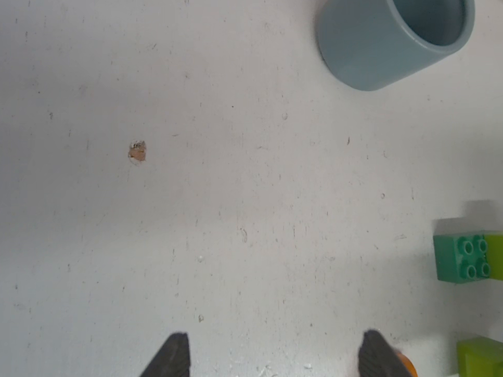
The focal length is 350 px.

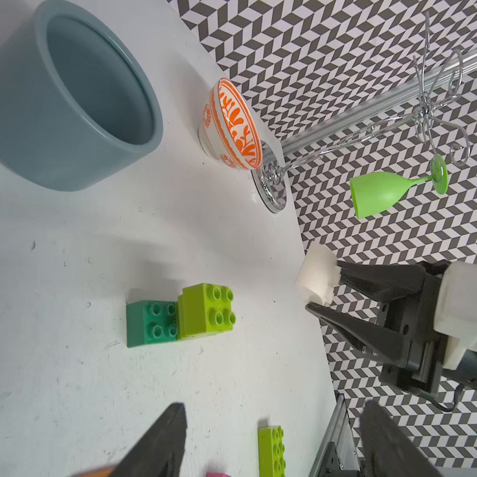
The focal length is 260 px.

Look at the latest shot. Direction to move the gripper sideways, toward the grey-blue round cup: left.
